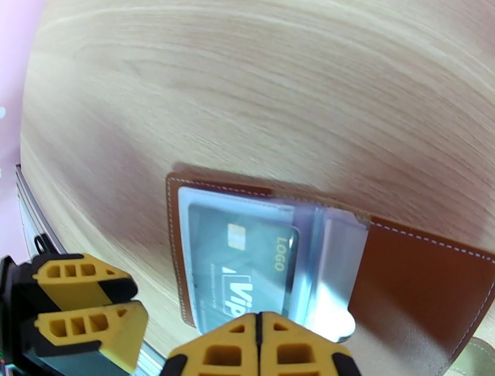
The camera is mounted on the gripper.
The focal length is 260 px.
The gap between the jaw tips and the credit card @ <243, 255> is about 1.3 inches.
Relative to the gripper, the brown card holder @ <423, 295> is on the right.
The range from the camera to the brown card holder @ <423, 295> is 3.4 inches.
